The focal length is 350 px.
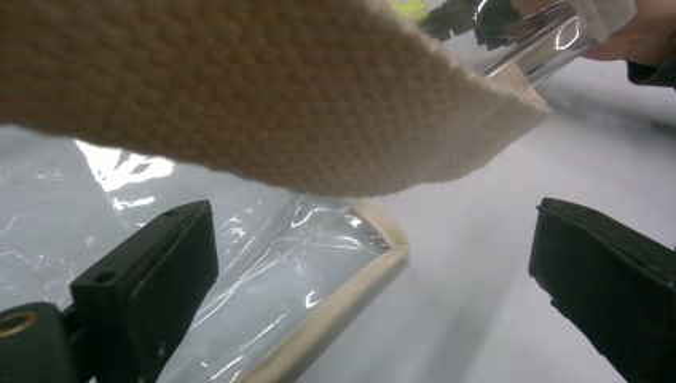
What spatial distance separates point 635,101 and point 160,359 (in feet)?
1.68

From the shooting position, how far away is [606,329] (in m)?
0.07

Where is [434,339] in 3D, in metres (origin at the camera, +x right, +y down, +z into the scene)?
(0.043, 0.066, 0.156)

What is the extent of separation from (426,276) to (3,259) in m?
0.20

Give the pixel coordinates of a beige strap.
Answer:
(238, 96)

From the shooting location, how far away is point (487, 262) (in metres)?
0.19

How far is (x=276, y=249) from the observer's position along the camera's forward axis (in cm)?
17.3

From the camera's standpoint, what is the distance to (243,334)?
142mm

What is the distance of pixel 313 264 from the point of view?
6.72 inches

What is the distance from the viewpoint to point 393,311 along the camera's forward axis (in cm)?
16.2

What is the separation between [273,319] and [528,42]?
15.1 cm

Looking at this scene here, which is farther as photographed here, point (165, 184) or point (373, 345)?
point (165, 184)

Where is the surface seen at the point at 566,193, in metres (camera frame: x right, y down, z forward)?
(0.165, 0.001, 0.249)

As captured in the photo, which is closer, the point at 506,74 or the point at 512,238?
the point at 506,74

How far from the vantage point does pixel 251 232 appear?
180 mm

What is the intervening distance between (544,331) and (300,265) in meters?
0.12

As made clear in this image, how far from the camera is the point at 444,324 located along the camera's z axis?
0.16 metres

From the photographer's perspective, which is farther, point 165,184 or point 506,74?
point 165,184
